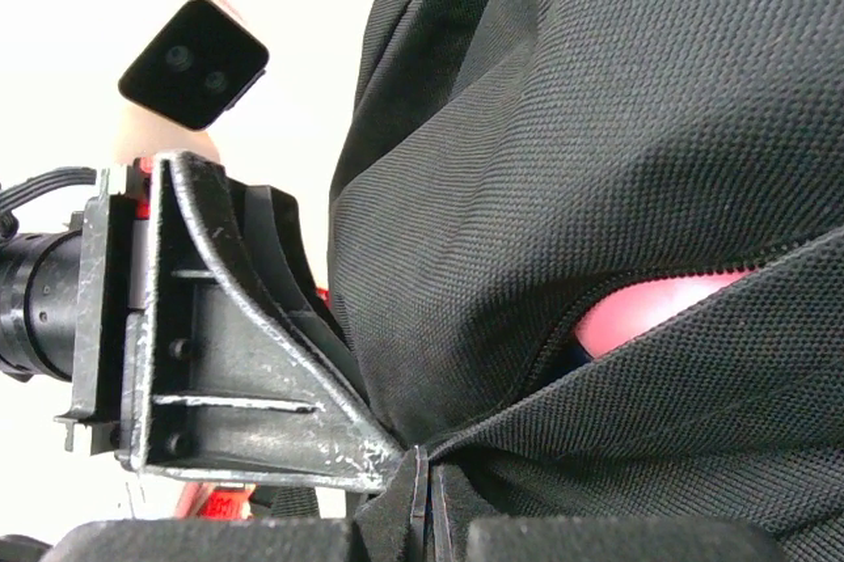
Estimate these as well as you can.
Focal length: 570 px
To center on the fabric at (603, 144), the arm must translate right.
